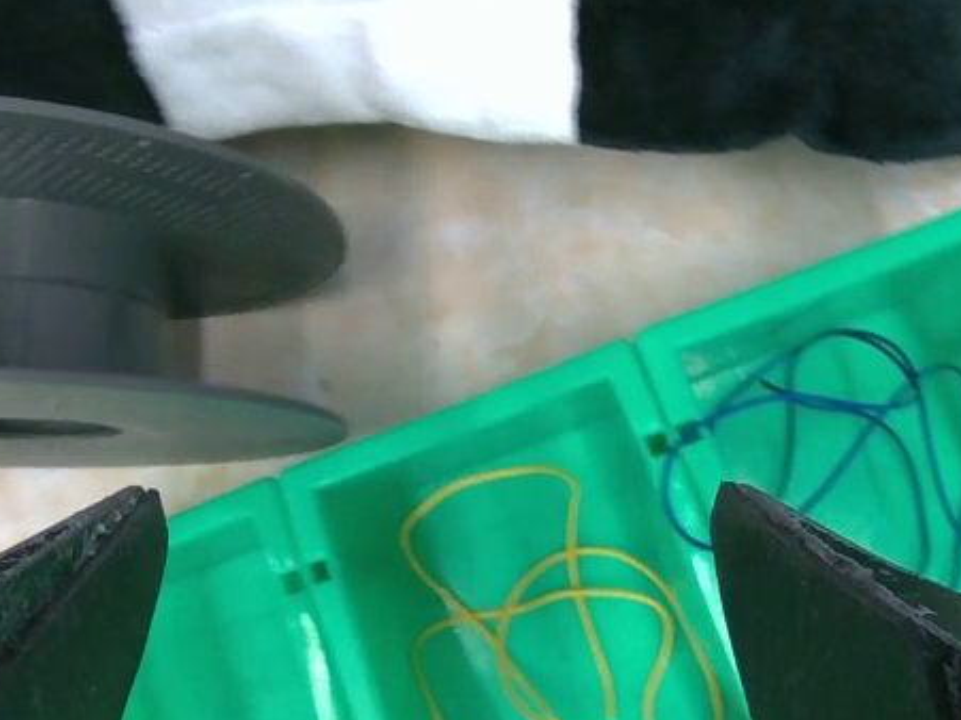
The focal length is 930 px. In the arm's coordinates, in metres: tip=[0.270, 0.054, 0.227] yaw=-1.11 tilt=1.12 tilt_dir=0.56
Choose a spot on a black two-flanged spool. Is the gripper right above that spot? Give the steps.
Black two-flanged spool: at (56, 228)
Spot straight below the gripper: (544, 557)
Offset right in the picture ≈ -0.128 m
Offset up in the picture ≈ 0.086 m
Picture right, in the arm's axes = (cos(yaw), sin(yaw)) = (cos(-1.11), sin(-1.11)) = (0.445, -0.896)
Picture up, in the arm's axes = (-sin(yaw), cos(yaw)) = (0.896, 0.445)
Move = offset right × picture right + offset up × picture up = -0.128 × (0.445, -0.896) + 0.086 × (0.896, 0.445) = (0.020, 0.153) m
Goal = tip + move = (0.270, 0.054) + (0.020, 0.153) = (0.290, 0.207) m
Distance to move = √(0.020² + 0.153²) = 0.154 m
Lined up (within 0.02 m)? 0.154 ≥ 0.02, so no
